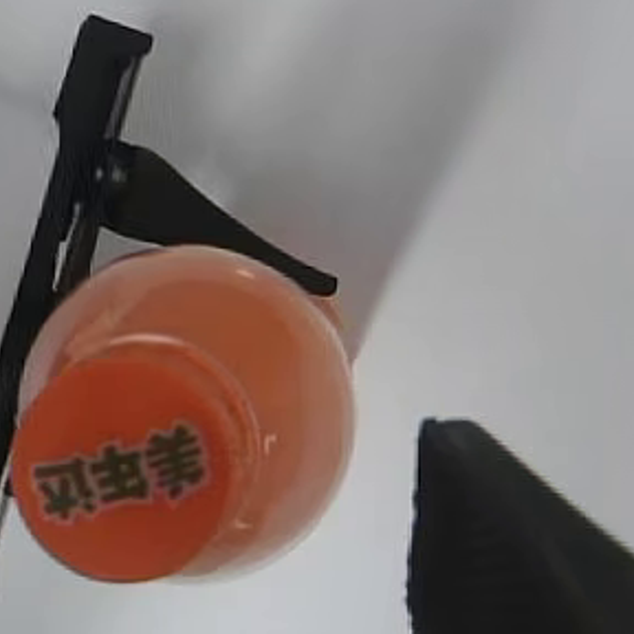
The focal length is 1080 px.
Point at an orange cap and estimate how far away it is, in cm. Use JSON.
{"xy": [128, 445], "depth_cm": 13.4}
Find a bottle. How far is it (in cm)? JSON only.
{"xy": [183, 443], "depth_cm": 13.4}
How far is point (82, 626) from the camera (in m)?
0.385
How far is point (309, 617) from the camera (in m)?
0.373
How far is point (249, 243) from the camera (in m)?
0.300
